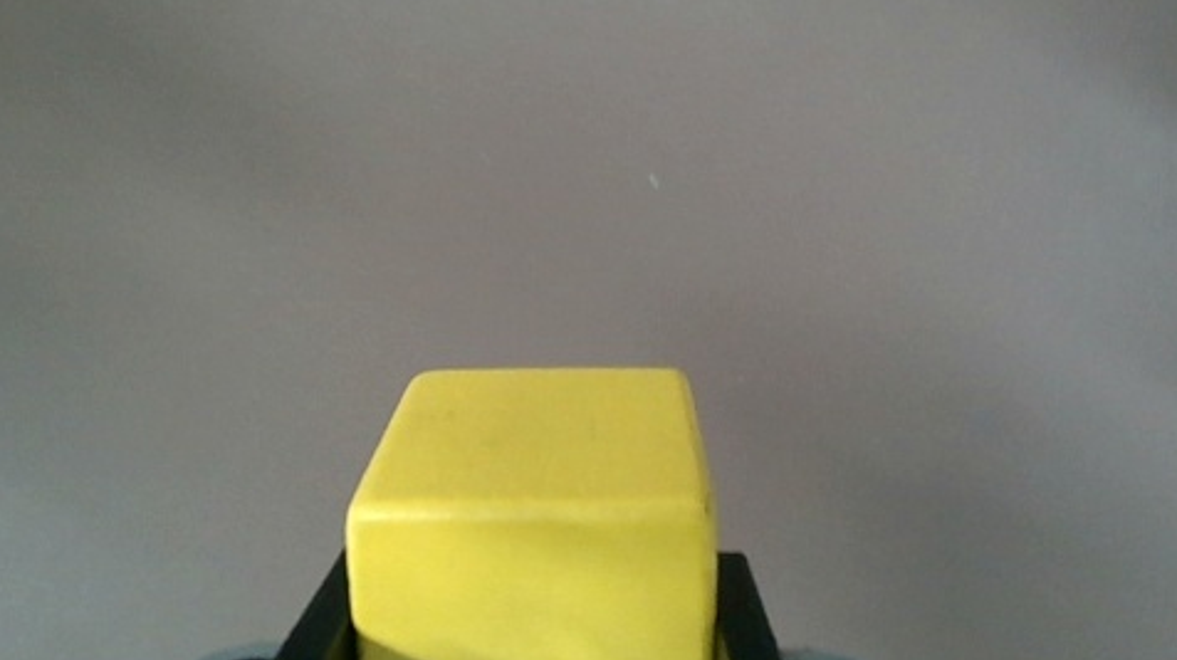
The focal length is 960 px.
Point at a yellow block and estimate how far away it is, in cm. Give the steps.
Location: (527, 525)
Edges: (352, 589), (713, 583)
Span in the image = √((713 − 352)² + (589 − 583)²) = 361 px
Physical span ≈ 5.0 cm
Depth = focal length × physical span / span in the image = 960 × 5.0 / 361 = 13.3 cm
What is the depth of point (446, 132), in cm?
44.2
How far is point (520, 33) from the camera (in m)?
0.43
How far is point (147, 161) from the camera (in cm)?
46.2
